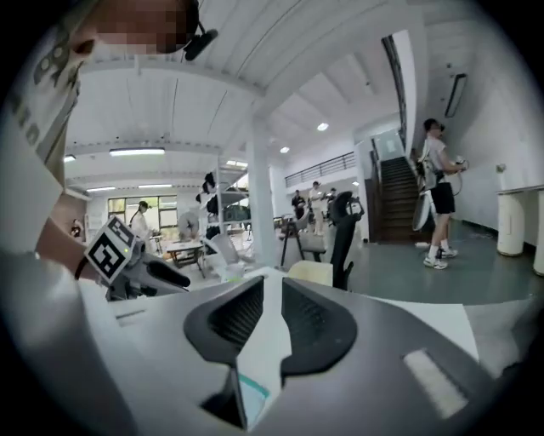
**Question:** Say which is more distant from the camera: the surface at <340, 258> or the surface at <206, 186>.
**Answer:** The surface at <206, 186>

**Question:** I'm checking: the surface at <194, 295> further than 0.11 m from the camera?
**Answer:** Nope

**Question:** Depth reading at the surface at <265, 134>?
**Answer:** 1.8 m

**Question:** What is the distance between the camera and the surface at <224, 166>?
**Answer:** 1.7 m

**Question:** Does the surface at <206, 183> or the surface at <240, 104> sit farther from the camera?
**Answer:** The surface at <206, 183>

